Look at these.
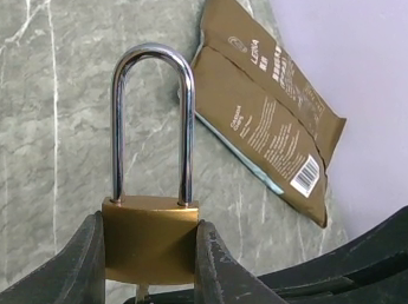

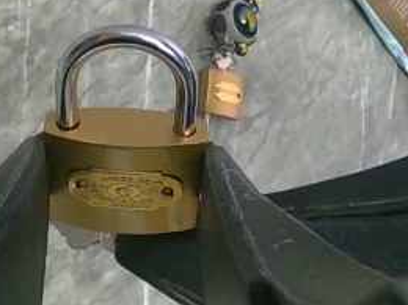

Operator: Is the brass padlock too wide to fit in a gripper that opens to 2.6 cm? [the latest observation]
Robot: yes
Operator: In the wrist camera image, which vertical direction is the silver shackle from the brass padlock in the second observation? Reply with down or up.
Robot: up
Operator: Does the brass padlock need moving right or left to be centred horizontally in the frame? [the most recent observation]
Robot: right
